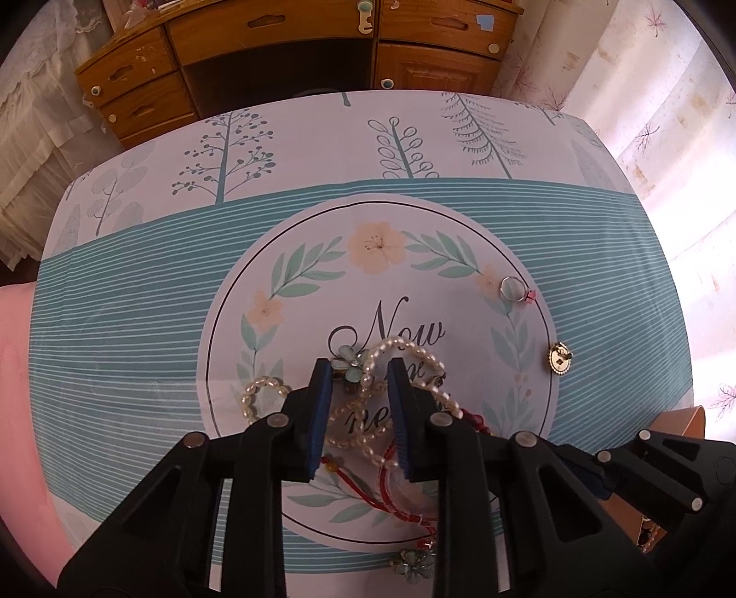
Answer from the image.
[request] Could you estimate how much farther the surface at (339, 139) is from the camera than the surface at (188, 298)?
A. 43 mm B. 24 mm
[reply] A
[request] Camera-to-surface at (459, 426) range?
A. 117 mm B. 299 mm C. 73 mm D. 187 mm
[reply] C
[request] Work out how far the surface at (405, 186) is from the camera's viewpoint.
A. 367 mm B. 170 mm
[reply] B
